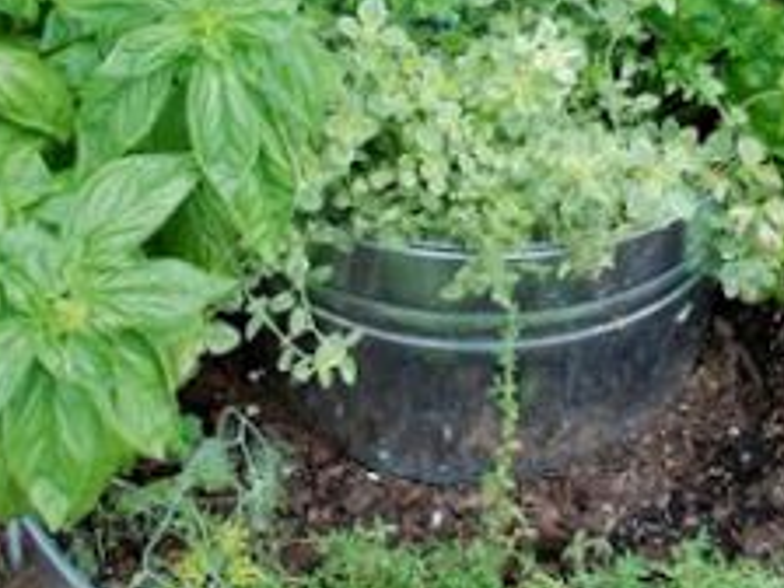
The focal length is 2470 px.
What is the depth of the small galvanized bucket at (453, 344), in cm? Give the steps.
Edge pixels: (303, 392), (690, 367)
Actual span ~ 25.5 cm
Span in pixels = sqrt((690 - 303)**2 + (392 - 367)**2) = 388 px
Distance = focal length * actual span / span in pixels = 2470 * 25.5 / 388 = 162.3 cm
